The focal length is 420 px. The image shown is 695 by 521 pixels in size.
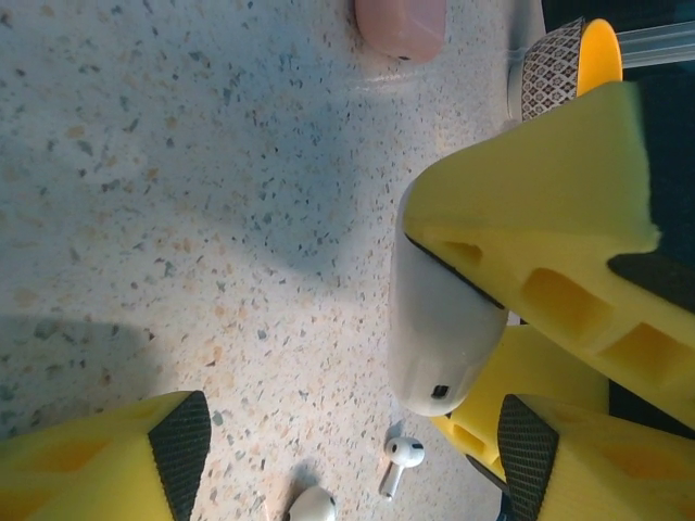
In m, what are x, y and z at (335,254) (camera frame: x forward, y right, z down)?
(0.161, -0.005, -0.002)

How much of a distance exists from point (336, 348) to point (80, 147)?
114 mm

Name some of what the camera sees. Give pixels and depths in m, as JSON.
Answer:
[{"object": "salmon-pink case", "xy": [400, 24], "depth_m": 0.154}]

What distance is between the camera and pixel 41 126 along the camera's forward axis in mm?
74

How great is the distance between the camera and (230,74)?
0.110m

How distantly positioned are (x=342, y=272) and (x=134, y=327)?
88 millimetres

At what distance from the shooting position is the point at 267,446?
135mm

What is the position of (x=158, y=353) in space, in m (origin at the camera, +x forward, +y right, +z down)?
(0.098, -0.044, 0.022)

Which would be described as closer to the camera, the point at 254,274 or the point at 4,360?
the point at 4,360

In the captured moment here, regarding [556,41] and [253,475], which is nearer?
[253,475]

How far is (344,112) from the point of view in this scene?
15.9 centimetres

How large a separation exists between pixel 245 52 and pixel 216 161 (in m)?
0.032

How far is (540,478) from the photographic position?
7.6cm

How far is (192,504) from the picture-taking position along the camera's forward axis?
89 mm

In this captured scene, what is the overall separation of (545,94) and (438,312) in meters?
0.380

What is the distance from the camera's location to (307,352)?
0.494 ft

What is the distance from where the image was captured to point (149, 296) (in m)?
0.095

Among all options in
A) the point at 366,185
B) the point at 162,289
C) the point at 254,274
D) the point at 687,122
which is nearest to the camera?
the point at 687,122
